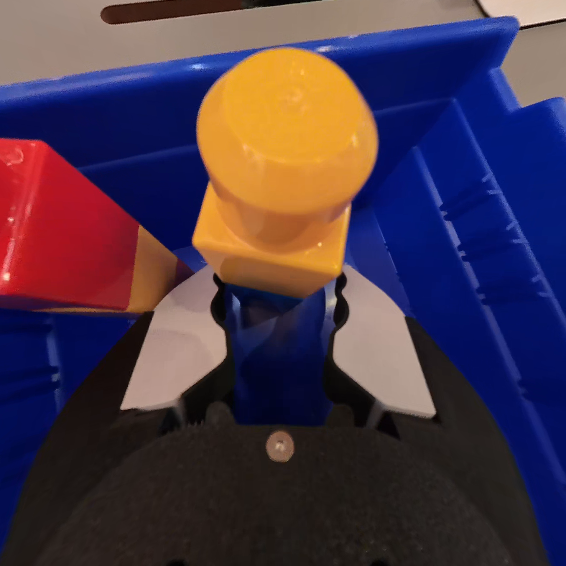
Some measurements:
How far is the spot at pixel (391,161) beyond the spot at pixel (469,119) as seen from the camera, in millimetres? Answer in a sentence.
Subtracting the depth of the spot at pixel (469,119) from that of the spot at pixel (391,161) gives 36 mm.
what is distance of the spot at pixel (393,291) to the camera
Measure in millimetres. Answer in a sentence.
Relative to the camera, the spot at pixel (393,291) sits at a depth of 169 mm.
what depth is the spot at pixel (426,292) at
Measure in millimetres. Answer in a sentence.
In this image, the depth of the spot at pixel (426,292) is roughly 150 mm.
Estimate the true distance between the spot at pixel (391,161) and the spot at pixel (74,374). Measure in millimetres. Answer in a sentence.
Measured in 3D, the distance from the spot at pixel (391,161) to the spot at pixel (74,374) is 194 mm.
